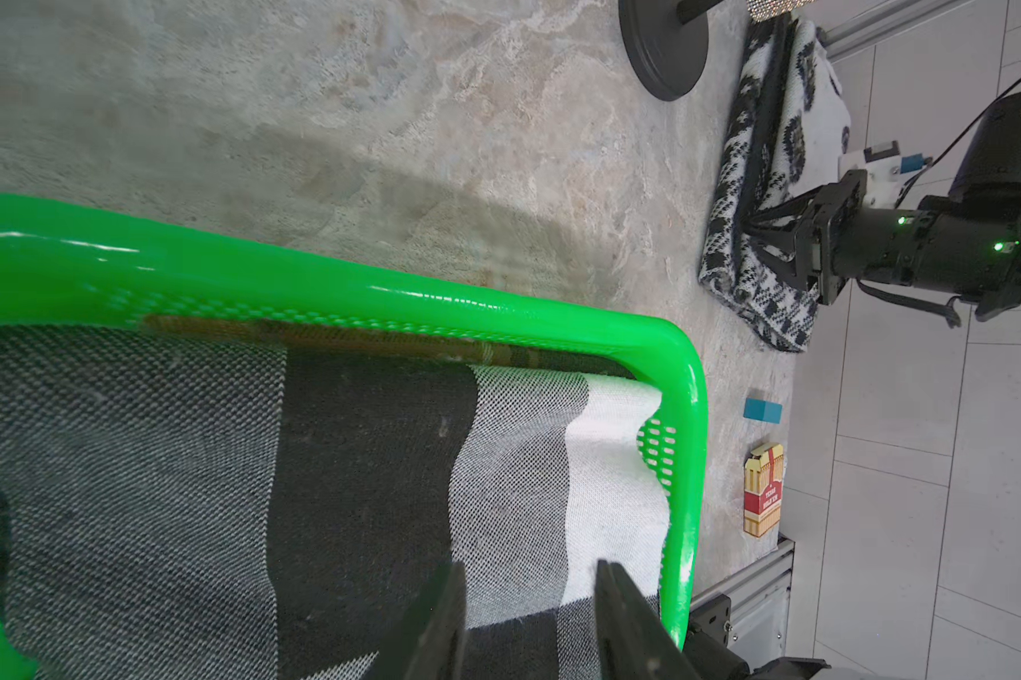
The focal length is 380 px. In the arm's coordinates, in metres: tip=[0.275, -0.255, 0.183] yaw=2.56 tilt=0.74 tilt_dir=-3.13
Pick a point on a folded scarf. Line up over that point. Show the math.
Folded scarf: pixel (356, 473)
Going straight down, the gripper lands at: (413, 457)
Error right in the image ≈ -0.023 m
Error up in the image ≈ -0.002 m
Image right, in the arm's axes = (cos(yaw), sin(yaw)) = (cos(2.56), sin(2.56)) = (-0.836, 0.549)
Image up, in the arm's axes = (-sin(yaw), cos(yaw)) = (-0.549, -0.836)
Move = error right × image right + error up × image up = -0.023 × (-0.836, 0.549) + (-0.002) × (-0.549, -0.836) = (0.020, -0.011) m
New position = tip + move = (0.275, -0.255) + (0.020, -0.011) = (0.295, -0.266) m
Distance to move = √(0.020² + (-0.011)²) = 0.023 m
Already lined up (within 0.02 m)? 0.023 ≥ 0.02, so no
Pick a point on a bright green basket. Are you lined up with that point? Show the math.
Bright green basket: pixel (416, 295)
Going straight down, the gripper lands at: (413, 457)
Error right in the image ≈ -0.002 m
Error up in the image ≈ 0.066 m
Image right, in the arm's axes = (cos(yaw), sin(yaw)) = (cos(2.56), sin(2.56)) = (-0.836, 0.549)
Image up, in the arm's axes = (-sin(yaw), cos(yaw)) = (-0.549, -0.836)
Move = error right × image right + error up × image up = -0.002 × (-0.836, 0.549) + 0.066 × (-0.549, -0.836) = (-0.035, -0.056) m
New position = tip + move = (0.275, -0.255) + (-0.035, -0.056) = (0.240, -0.311) m
Distance to move = √((-0.035)² + (-0.056)²) = 0.066 m
Lined up (within 0.02 m)? 0.066 ≥ 0.02, so no
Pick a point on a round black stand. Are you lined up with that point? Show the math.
Round black stand: pixel (665, 47)
Going straight down, the gripper lands at: (413, 457)
Error right in the image ≈ 0.249 m
Error up in the image ≈ 0.277 m
Image right, in the arm's axes = (cos(yaw), sin(yaw)) = (cos(2.56), sin(2.56)) = (-0.836, 0.549)
Image up, in the arm's axes = (-sin(yaw), cos(yaw)) = (-0.549, -0.836)
Move = error right × image right + error up × image up = 0.249 × (-0.836, 0.549) + 0.277 × (-0.549, -0.836) = (-0.360, -0.095) m
New position = tip + move = (0.275, -0.255) + (-0.360, -0.095) = (-0.085, -0.350) m
Distance to move = √((-0.360)² + (-0.095)²) = 0.372 m
Lined up (within 0.02 m)? 0.372 ≥ 0.02, so no
